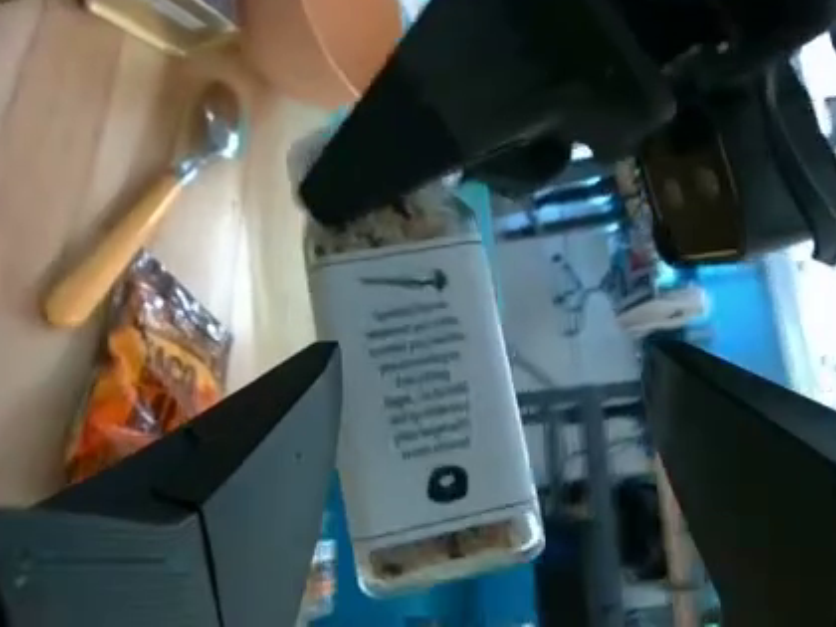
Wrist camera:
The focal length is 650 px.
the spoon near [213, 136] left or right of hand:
left
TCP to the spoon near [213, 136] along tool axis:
10.3 in
